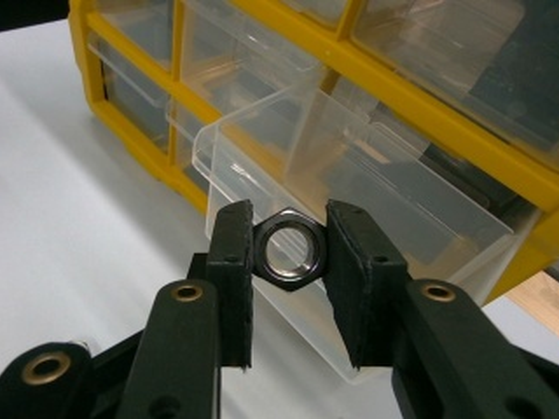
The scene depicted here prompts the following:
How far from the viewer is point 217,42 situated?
0.810 ft

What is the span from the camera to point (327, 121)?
0.654 feet

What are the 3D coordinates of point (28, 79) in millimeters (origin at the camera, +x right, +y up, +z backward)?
(-294, 153, -424)

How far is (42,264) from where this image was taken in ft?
0.974

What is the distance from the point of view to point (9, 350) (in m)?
0.254

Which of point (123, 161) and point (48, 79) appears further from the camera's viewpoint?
point (48, 79)

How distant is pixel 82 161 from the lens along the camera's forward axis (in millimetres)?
371

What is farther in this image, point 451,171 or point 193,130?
point 193,130

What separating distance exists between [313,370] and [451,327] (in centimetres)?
26.1

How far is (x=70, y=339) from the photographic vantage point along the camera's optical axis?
10.56 inches

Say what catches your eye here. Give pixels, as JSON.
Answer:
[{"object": "steel hex nut", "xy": [287, 245]}, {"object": "clear drawer", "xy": [376, 201]}]

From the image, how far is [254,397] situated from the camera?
0.277 meters

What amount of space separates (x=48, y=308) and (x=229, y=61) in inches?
8.91

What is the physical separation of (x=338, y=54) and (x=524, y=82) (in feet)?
0.262

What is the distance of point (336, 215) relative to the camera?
10.2 cm

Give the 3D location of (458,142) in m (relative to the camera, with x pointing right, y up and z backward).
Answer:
(0.077, 0.029, -0.169)

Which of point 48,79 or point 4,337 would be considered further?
point 48,79

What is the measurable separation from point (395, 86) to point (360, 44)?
28mm
